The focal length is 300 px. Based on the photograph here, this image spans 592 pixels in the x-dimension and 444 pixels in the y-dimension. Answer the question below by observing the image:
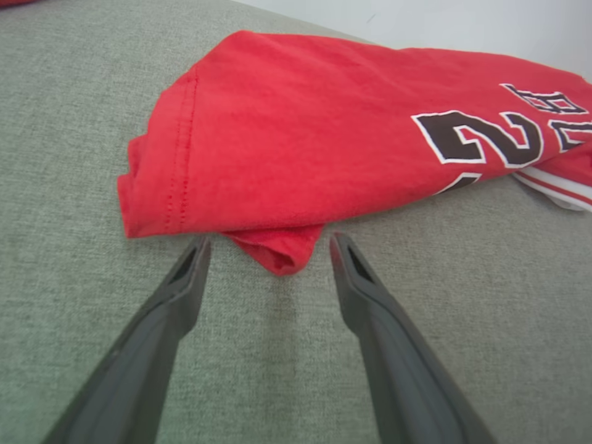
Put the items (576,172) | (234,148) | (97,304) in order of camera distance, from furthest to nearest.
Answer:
1. (576,172)
2. (234,148)
3. (97,304)

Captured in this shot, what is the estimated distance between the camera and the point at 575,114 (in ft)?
0.689

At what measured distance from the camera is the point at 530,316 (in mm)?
167

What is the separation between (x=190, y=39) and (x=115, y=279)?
0.182m

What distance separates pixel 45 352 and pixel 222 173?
84 millimetres

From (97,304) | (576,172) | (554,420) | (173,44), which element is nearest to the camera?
(97,304)

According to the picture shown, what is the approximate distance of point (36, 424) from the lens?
0.081 meters

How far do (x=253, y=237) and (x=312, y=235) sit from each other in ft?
0.086

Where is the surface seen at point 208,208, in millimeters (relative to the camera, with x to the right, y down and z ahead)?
(-32, -5, 109)

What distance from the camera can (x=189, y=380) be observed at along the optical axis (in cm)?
10.3

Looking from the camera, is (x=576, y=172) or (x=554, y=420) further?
(x=576, y=172)

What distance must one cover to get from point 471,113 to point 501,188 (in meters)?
0.072

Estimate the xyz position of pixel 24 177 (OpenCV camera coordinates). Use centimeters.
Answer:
(-11.1, -1.8, 11.0)

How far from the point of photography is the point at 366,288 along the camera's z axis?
0.084 metres

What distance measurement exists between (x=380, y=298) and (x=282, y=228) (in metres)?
0.055

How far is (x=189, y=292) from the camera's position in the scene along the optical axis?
0.082m

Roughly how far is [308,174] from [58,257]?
0.334 ft

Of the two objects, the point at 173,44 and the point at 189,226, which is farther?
the point at 173,44

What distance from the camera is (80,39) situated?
0.166 m

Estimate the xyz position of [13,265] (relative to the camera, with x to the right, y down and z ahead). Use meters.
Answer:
(-0.100, 0.016, 0.095)

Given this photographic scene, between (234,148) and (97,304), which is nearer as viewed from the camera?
(97,304)

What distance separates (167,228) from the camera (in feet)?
0.346

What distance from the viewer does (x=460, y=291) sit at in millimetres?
159
